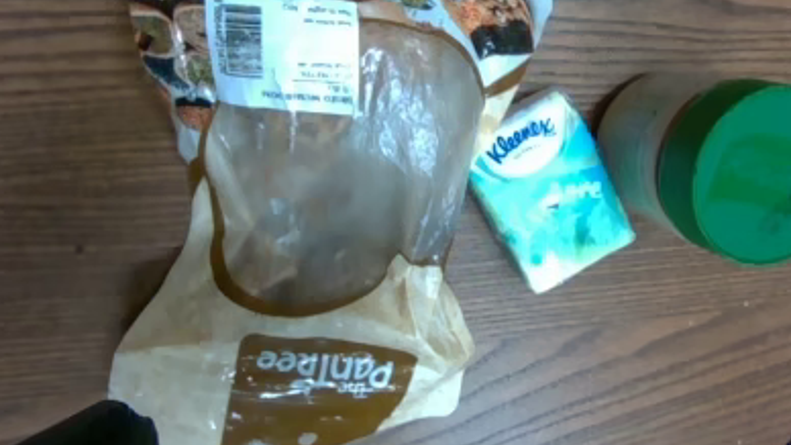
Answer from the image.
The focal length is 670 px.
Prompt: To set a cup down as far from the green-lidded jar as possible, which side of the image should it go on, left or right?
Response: left

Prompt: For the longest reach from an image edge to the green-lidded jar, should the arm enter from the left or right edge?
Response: left

